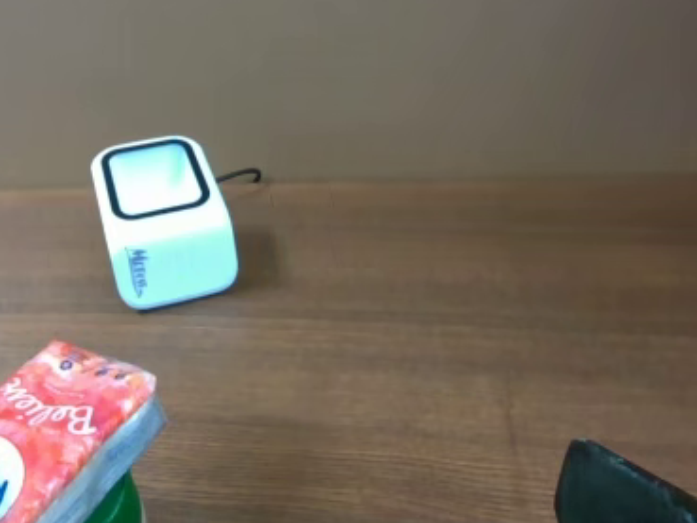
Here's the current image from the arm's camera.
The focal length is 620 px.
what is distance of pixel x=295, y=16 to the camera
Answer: 538 mm
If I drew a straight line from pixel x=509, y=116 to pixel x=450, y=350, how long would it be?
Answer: 284 mm
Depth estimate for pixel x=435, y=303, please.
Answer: 433 mm
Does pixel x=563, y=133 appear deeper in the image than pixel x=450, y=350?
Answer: yes
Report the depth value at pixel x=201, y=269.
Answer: 429 mm
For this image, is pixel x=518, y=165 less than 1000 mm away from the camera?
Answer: yes
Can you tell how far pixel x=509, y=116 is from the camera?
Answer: 586 mm
